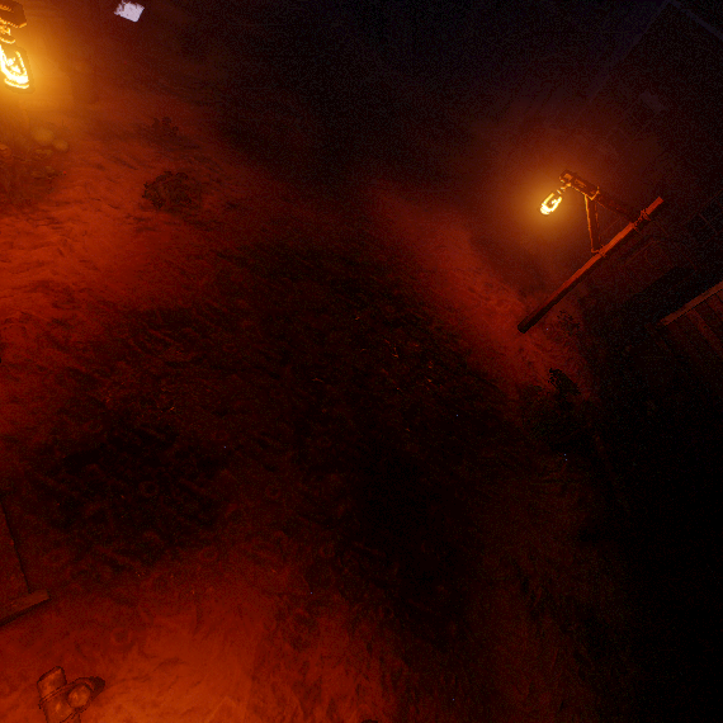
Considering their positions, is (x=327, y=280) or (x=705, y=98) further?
(x=705, y=98)

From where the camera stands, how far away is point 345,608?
185 inches

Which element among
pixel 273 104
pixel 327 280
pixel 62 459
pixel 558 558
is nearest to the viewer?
pixel 62 459

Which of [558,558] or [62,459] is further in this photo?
[558,558]

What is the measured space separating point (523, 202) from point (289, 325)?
379 inches

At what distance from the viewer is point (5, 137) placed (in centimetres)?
612

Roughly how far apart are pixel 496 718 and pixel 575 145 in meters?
13.2

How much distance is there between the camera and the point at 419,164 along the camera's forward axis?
11.4 m

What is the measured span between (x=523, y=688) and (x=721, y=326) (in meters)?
7.64

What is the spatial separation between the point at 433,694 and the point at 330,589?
160cm

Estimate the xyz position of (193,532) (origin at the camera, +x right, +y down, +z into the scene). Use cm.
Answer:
(-189, 191, 455)

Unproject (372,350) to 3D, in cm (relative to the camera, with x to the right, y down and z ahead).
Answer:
(18, -19, 700)

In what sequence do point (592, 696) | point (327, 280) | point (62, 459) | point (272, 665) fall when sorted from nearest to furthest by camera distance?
point (272, 665) → point (62, 459) → point (592, 696) → point (327, 280)

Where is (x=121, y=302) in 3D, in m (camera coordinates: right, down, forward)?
(-3.39, -0.83, 5.75)

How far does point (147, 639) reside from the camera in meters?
3.91

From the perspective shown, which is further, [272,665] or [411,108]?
[411,108]

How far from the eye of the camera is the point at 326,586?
4736 mm

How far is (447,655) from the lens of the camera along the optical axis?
15.8 ft

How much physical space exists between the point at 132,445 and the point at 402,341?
4.52 meters

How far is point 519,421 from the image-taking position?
7375 millimetres

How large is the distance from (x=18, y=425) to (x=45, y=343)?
1103 millimetres

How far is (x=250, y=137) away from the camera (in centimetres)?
908

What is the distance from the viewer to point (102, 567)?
408 centimetres
